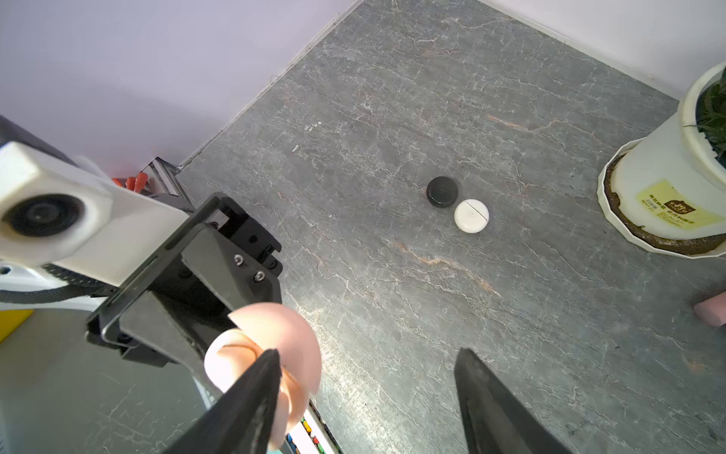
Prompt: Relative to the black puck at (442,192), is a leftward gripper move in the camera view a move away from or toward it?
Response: away from

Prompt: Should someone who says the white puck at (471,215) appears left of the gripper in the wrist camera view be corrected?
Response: yes

